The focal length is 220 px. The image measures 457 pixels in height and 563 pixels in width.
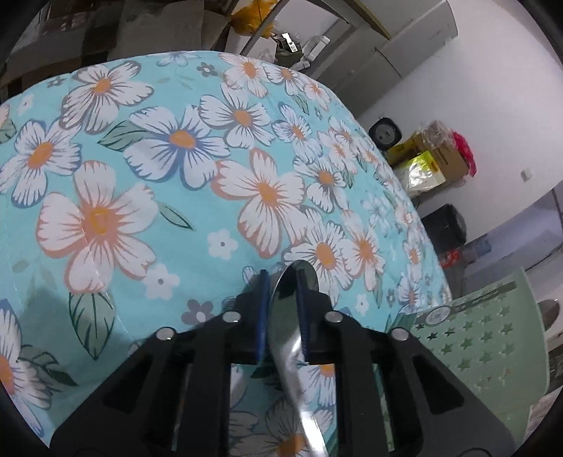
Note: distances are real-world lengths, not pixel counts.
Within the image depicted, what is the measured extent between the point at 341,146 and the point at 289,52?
4.896 ft

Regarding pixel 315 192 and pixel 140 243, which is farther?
pixel 315 192

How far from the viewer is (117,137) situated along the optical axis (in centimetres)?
9.8

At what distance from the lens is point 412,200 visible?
1790 millimetres

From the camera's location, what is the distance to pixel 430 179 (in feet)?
4.237

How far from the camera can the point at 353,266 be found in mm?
179

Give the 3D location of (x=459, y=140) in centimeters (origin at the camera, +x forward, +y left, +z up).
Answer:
(115.8, -137.0, 65.0)

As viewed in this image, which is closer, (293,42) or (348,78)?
(293,42)

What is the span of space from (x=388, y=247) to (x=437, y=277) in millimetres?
189

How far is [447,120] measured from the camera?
4.473ft

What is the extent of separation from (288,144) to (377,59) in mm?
1732

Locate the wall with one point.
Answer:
(469, 88)

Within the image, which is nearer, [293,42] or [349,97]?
[293,42]

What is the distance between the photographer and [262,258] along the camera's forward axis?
132 mm

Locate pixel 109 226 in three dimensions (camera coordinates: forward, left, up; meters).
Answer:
(0.084, 0.088, -0.001)

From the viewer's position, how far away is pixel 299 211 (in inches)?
6.54

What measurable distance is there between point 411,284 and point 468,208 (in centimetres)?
191.6

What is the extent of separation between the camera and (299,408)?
0.291 feet
